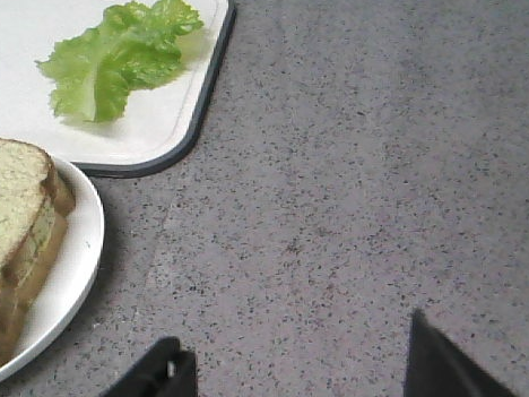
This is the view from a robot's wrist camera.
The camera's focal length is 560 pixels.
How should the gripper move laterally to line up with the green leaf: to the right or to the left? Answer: Left
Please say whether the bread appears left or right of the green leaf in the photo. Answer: Left
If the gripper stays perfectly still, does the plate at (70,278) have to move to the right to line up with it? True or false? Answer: True
